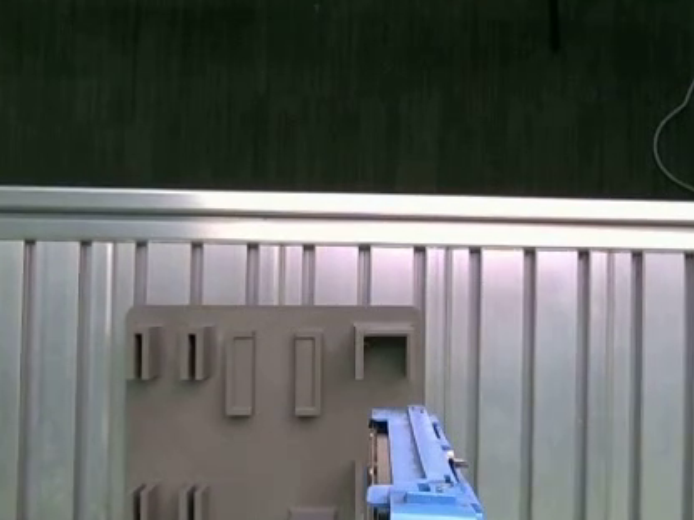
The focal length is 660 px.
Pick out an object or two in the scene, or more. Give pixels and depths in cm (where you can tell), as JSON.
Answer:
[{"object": "disk", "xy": [416, 477]}, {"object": "grey fixture plate", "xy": [271, 439], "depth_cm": 45.6}]

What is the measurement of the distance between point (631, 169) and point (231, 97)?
2.666ft

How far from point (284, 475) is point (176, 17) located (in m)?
1.120

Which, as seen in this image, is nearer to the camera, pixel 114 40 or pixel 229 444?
pixel 229 444

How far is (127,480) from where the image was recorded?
45.9cm

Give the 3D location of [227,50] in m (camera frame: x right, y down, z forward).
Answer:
(-0.234, -0.413, 1.329)

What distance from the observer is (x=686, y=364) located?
18.40 inches

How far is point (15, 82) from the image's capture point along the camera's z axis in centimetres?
133.1

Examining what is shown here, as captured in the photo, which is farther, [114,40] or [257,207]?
[114,40]

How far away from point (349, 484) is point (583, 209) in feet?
0.844

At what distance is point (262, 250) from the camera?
47.6 cm

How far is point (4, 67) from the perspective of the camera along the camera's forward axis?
1333 millimetres

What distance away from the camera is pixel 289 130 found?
51.85 inches

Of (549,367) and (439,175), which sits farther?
(439,175)

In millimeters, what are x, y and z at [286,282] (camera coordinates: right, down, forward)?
(-43, 16, 473)

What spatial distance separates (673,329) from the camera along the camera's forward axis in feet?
1.539

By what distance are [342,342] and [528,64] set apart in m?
1.037

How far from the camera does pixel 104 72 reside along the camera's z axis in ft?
4.363
